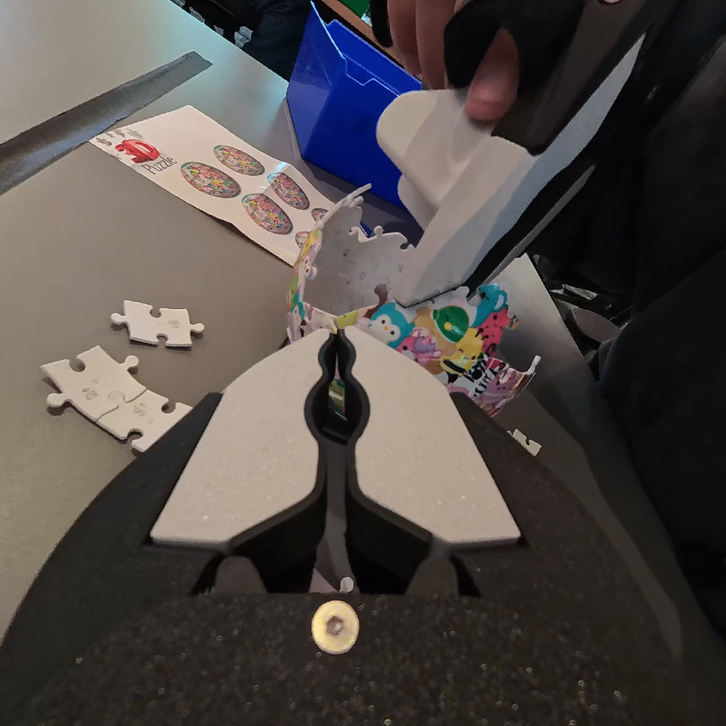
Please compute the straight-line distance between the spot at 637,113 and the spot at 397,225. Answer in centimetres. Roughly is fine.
Around 33 centimetres.

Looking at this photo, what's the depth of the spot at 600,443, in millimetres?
It's about 406 millimetres away.

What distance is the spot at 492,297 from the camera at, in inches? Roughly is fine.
The spot at 492,297 sits about 6 inches away.

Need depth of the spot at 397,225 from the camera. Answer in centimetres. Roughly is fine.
The camera is 46 centimetres from the spot at 397,225.

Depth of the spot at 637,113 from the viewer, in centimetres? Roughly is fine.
Maybe 14 centimetres.

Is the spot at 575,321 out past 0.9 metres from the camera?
no

